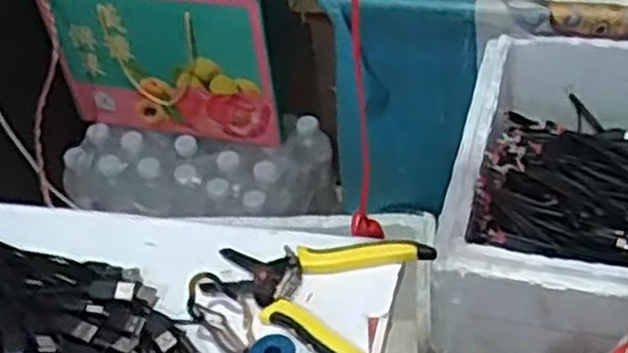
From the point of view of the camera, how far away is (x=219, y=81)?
111.2cm

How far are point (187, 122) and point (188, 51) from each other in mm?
130

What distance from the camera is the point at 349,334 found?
1.868 ft

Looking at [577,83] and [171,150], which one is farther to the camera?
[171,150]

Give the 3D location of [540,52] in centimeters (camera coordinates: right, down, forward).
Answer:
(23.4, -12.8, 84.4)

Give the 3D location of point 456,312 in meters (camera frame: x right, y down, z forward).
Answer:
(0.116, 0.111, 0.663)

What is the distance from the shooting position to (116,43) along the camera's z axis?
112.9 cm

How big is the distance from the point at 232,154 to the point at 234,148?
16 millimetres

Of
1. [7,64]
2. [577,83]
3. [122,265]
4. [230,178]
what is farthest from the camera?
[230,178]

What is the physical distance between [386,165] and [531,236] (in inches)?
15.28

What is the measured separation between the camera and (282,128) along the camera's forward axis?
1227mm

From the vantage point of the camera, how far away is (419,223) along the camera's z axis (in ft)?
3.413

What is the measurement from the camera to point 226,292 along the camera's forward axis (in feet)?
1.938

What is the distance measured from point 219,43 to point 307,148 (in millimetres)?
226

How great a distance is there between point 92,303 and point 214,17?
0.556 metres

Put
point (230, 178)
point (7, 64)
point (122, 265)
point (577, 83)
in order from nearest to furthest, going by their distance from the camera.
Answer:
point (122, 265), point (577, 83), point (7, 64), point (230, 178)

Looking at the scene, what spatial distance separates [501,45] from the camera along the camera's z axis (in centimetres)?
84.0

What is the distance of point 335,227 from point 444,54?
279 millimetres

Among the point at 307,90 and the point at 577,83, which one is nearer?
the point at 577,83

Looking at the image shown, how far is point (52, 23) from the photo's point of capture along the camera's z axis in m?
1.114

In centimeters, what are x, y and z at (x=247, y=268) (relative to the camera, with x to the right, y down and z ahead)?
(-5.0, 7.0, 62.4)

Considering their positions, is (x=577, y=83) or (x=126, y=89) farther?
(x=126, y=89)

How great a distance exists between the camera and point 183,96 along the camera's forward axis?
1.151 metres
